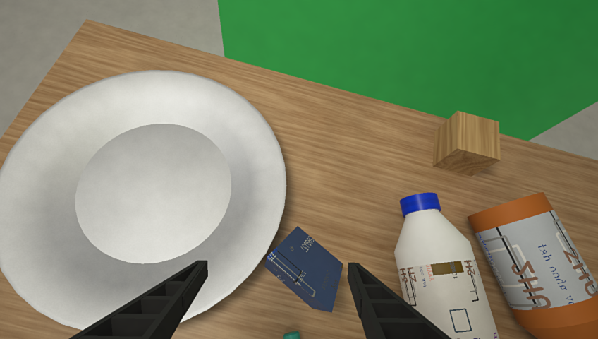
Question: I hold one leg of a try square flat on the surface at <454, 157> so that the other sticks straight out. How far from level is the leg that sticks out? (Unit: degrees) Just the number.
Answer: 0

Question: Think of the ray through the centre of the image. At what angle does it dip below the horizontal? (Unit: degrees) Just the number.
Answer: 66

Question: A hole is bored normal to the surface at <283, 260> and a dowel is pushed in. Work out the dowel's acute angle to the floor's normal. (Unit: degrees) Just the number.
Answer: 57

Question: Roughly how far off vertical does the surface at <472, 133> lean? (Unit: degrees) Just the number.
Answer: 90

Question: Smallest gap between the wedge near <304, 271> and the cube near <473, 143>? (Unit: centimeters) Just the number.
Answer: 13.3

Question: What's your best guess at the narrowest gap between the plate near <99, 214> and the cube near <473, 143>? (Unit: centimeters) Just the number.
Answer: 14.8

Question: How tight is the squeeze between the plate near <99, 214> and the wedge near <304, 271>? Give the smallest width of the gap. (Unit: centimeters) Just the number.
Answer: 0.4

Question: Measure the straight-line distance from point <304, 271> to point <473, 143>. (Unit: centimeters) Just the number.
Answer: 18.8

